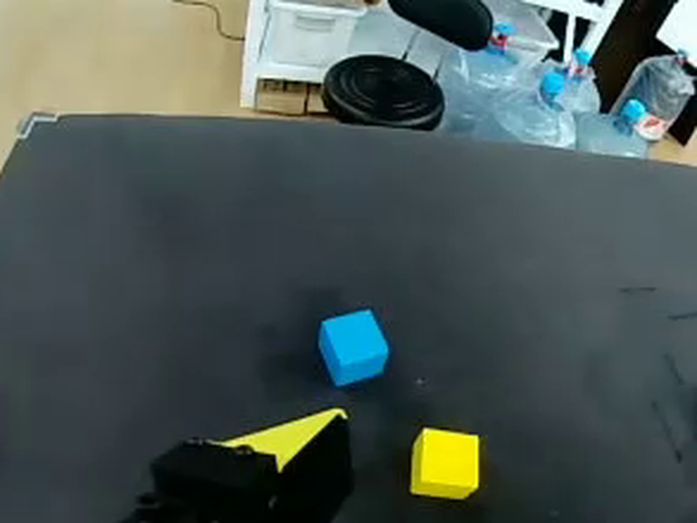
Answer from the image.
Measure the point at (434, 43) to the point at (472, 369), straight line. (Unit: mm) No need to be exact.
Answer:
1334mm
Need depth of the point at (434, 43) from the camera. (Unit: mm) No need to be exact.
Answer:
1416mm
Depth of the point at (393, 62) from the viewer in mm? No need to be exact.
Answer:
1252mm
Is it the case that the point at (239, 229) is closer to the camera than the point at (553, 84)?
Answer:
Yep
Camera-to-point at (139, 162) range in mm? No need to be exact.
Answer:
377mm
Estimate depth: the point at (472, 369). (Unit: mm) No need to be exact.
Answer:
311mm
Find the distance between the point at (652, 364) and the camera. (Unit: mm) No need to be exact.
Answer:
325mm
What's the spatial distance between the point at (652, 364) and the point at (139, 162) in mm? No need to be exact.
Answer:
434mm
